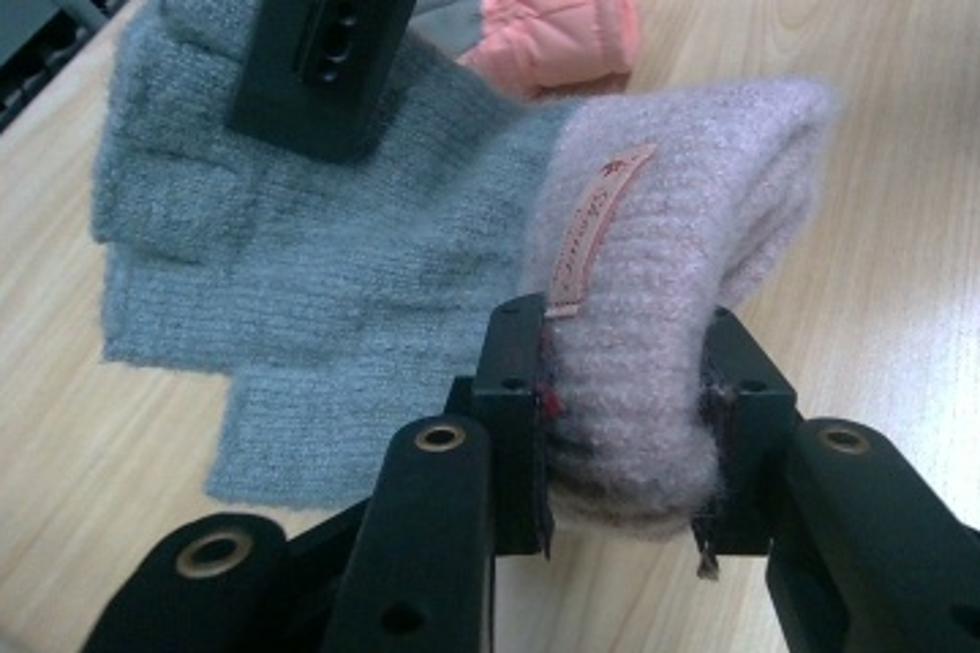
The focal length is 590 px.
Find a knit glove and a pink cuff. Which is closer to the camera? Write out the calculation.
Knit glove: pixel (308, 276), depth: about 12.3 cm
Pink cuff: pixel (559, 42), depth: about 24.8 cm
Comparison: 12.3 < 24.8
Answer: knit glove
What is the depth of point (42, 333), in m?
0.290
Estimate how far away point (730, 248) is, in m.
0.099
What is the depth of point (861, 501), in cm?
6.0
